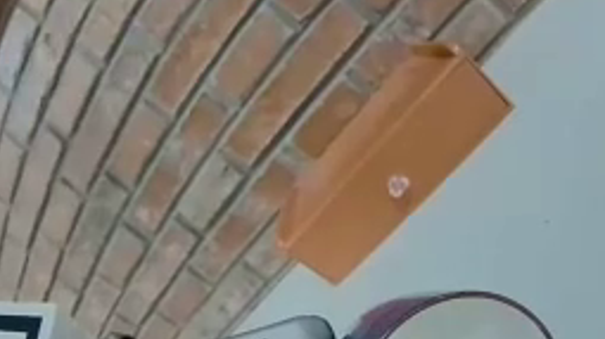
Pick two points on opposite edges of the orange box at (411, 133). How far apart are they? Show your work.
Physical span ≈ 23.4 cm
Endpoints: (297, 259), (474, 65)
Span in the image = √((474 - 297)² + (259 - 65)²) = 263 px
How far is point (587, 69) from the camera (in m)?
0.23
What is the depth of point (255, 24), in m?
0.37
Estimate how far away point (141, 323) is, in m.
0.56
